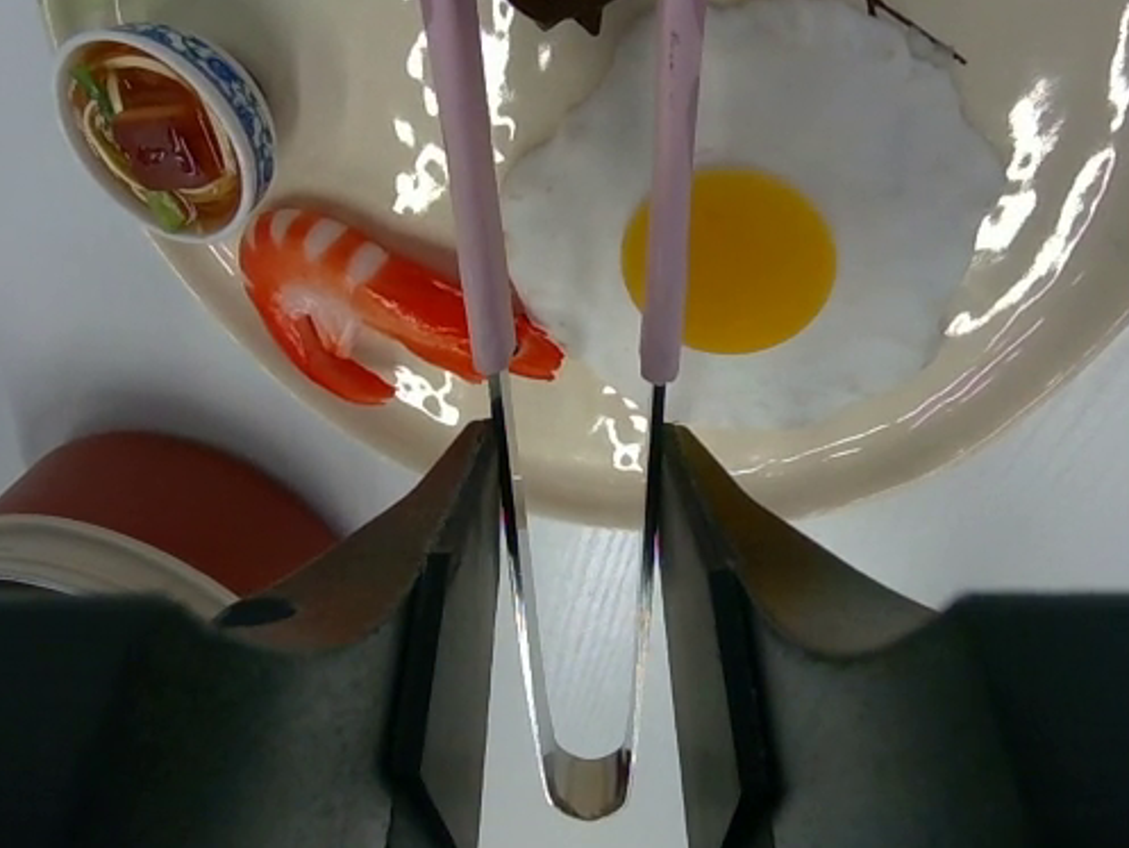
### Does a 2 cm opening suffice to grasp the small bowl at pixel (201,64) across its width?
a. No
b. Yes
a. No

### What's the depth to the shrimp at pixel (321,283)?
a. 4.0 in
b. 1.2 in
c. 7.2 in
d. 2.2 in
c. 7.2 in

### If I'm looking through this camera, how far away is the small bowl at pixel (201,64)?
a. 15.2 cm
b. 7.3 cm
a. 15.2 cm

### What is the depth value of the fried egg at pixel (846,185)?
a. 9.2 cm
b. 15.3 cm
b. 15.3 cm

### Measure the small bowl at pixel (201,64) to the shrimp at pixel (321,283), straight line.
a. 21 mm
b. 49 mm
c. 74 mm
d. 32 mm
b. 49 mm

